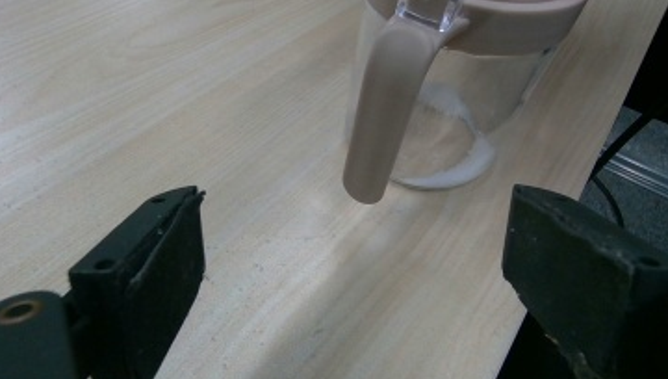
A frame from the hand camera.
Checking: how far is the spot at pixel (438,90) from my camera right now? I need it in meters. No need to be exact.
Answer:
0.15
Depth estimate for the jug at (449,67), please. I need it in meters. No need to be exact.
Answer:
0.14
